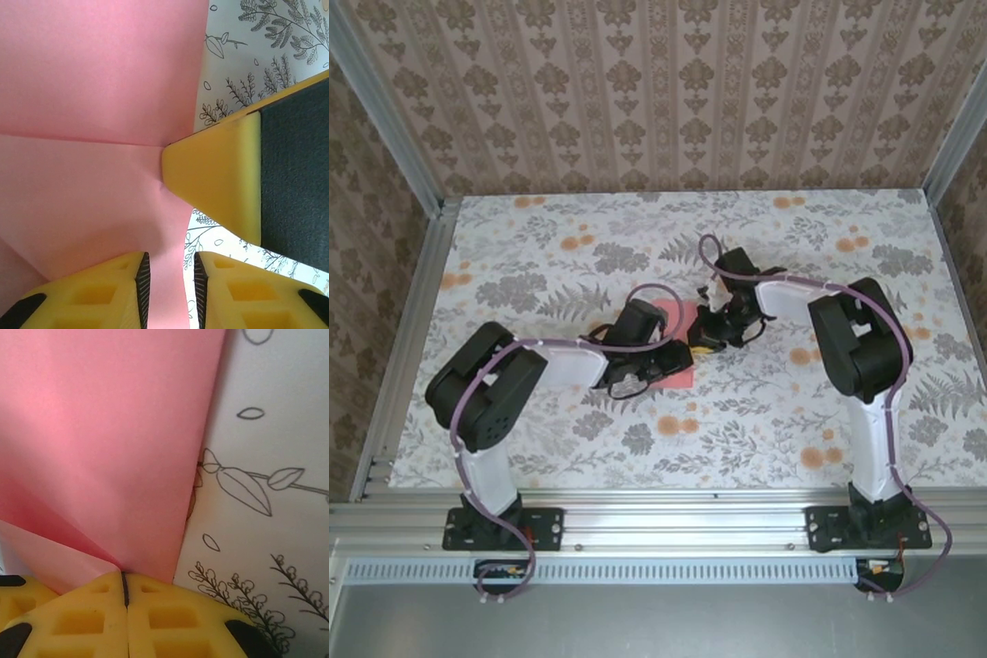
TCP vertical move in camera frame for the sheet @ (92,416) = up
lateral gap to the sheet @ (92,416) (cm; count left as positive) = 0.9
